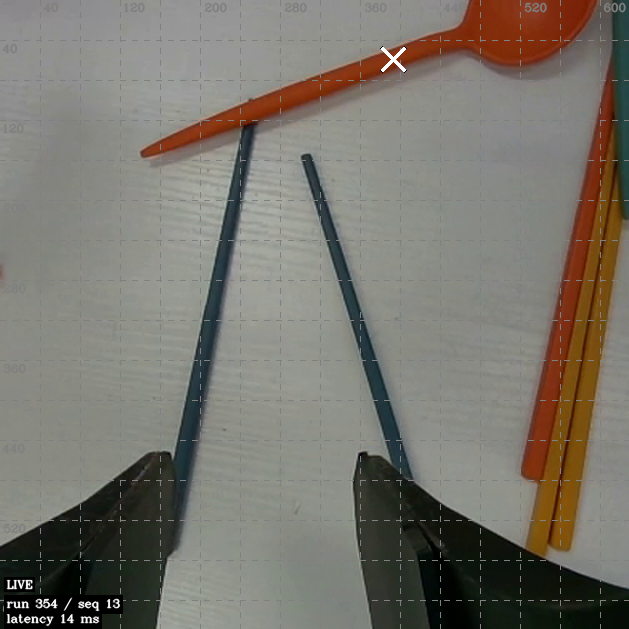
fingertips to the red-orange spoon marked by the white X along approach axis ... 16.3 cm.
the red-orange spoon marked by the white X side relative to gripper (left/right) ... Right.
